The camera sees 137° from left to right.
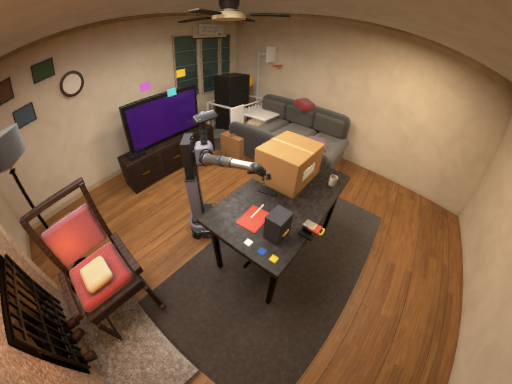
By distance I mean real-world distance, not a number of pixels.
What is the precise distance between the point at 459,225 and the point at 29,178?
23.921 feet

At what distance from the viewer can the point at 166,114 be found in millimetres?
2995

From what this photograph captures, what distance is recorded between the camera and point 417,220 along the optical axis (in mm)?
2748

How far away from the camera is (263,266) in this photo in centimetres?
133.5

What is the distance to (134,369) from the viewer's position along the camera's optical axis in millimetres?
1172

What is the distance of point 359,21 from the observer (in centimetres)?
243.8

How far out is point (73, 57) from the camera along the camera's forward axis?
5.947 feet

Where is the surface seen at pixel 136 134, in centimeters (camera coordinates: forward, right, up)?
(272.4, -175.6, 84.5)

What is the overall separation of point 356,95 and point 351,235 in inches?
96.23

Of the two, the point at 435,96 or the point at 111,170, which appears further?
the point at 111,170

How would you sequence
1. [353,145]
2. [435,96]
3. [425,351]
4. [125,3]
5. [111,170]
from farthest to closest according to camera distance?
[353,145]
[111,170]
[435,96]
[125,3]
[425,351]

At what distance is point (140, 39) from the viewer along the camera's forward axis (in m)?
2.515

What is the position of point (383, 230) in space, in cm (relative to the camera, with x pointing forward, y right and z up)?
(260.5, 179.4, -54.2)

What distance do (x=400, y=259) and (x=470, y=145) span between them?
93.09 inches

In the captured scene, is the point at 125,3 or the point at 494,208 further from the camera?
the point at 494,208

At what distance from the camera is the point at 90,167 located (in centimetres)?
285.6

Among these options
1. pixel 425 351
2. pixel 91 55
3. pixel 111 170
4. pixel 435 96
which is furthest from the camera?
pixel 111 170

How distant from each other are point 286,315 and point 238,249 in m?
0.932

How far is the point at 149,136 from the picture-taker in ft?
9.598

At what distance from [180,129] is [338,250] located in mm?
3033

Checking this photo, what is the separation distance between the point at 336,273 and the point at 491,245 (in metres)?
2.267

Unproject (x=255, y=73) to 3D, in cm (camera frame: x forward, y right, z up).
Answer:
(429.1, -1.1, 266.0)
